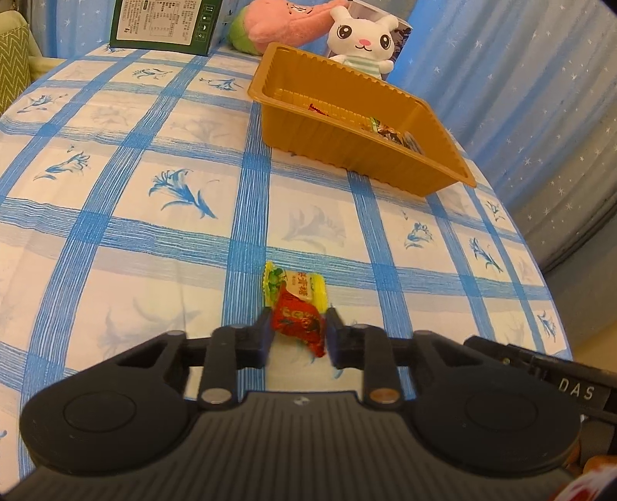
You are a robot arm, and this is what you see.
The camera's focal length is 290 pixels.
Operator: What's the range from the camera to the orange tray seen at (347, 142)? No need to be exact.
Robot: around 11 inches
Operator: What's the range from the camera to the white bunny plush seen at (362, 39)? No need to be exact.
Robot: around 16 inches
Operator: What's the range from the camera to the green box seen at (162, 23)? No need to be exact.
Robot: around 14 inches
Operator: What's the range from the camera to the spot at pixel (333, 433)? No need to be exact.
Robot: around 2 inches
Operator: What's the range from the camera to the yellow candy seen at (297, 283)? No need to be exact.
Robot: around 7 inches
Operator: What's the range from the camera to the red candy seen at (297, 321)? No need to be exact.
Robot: around 6 inches
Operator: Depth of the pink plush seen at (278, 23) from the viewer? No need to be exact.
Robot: around 16 inches
